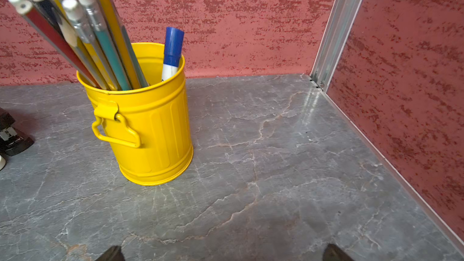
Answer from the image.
The lateral offset of the pen cup at (142, 117) from the gripper fingertips is 6.6 centimeters left.
The up/down move of the end effector in its own frame that lines it up with the pen cup at (142, 117) is 2.9 centimeters up.
The fingertips would draw even with the pen cup at (142, 117) after a forward move of 9.8 centimeters.
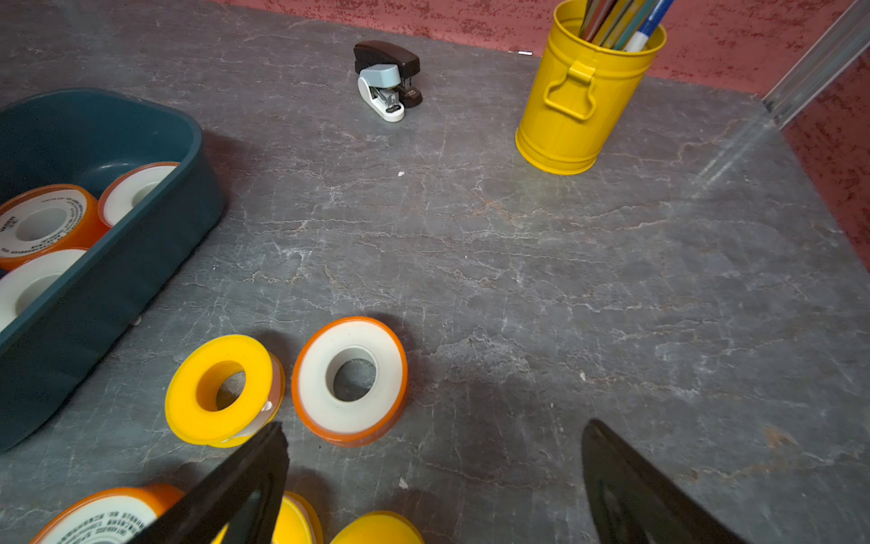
The lateral offset of the teal storage box at (77, 137) from the gripper fingertips is 30.7 centimeters left.
The up/down move of the end effector in its own frame that lines it up with the teal storage box at (77, 137) is 6.3 centimeters up.
The fingertips would draw even with the orange-sided plastic tape roll at (349, 424) after a forward move of 5.6 centimeters.
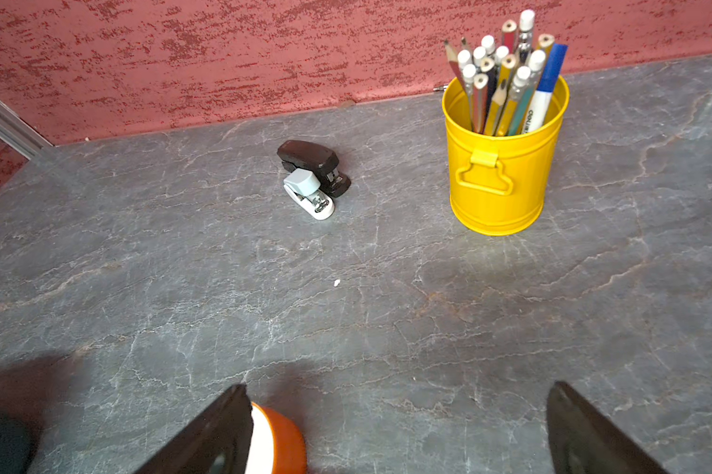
The lateral offset of the pen cup at (498, 168) from the gripper fingertips is 7.4 centimeters right.
The up/down move of the end effector in its own frame that lines it up with the pen cup at (498, 168) is 1.7 centimeters up.
The fingertips would draw even with the stapler at (303, 154) after a forward move of 29.6 centimeters.
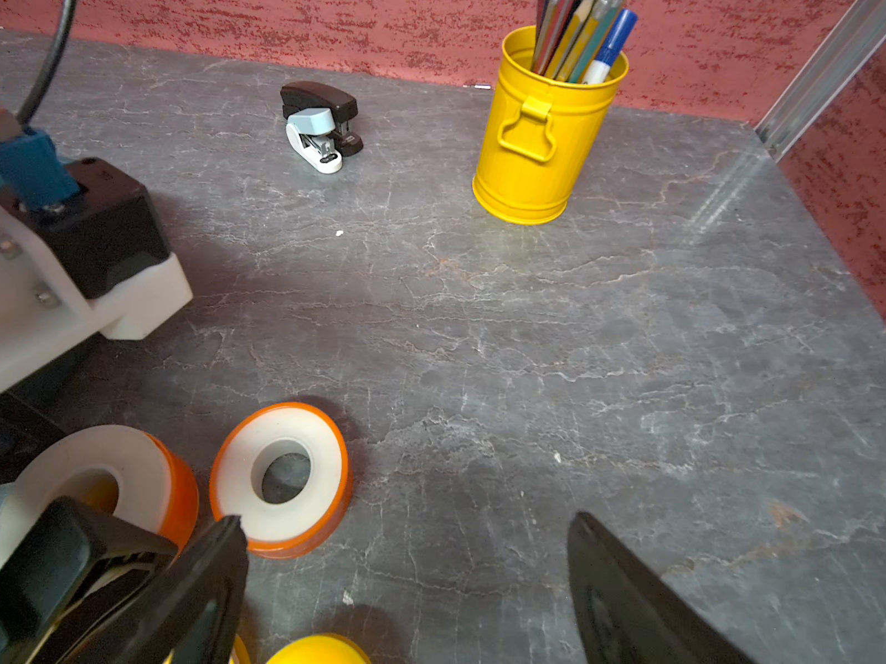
The lateral offset of the orange-rimmed roll at (284, 529) from the gripper fingertips is 5.8 centimeters left.
The fingertips would draw even with the orange-rimmed roll at (284, 529) after a forward move of 5.7 centimeters.
